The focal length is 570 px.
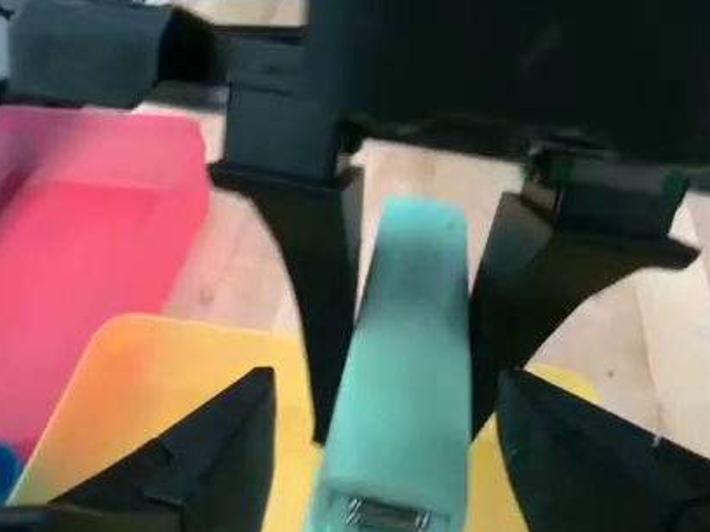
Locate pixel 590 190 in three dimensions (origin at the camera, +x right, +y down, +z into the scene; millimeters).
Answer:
(46, -15, 114)

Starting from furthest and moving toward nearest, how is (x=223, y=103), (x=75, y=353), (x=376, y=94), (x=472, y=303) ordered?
(x=75, y=353)
(x=472, y=303)
(x=223, y=103)
(x=376, y=94)

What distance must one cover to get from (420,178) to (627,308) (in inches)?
7.05

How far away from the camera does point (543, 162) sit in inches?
4.67

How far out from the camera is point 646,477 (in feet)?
0.213

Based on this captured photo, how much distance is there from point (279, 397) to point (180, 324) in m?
0.074

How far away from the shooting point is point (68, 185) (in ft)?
1.517

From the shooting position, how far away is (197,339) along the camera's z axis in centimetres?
29.7

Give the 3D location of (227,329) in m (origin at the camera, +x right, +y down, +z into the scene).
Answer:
(-0.066, 0.033, 0.286)

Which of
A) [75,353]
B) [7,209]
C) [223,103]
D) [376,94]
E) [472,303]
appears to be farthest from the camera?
[7,209]

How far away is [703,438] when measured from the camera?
31.0 centimetres

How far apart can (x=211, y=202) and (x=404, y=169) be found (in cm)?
15.7

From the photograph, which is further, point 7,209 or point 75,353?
point 7,209

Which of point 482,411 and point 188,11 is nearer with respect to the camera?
point 188,11

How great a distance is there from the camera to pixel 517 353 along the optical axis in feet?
0.420

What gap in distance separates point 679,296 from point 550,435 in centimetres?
33.8

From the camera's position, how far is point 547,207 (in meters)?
0.123

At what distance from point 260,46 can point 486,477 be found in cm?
26.1

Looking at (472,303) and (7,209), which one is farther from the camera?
(7,209)

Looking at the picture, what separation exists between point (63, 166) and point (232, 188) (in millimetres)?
414

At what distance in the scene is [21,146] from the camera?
445 mm

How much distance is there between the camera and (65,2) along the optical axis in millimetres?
101

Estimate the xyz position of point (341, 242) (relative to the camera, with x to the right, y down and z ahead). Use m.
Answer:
(-0.003, -0.005, 0.118)
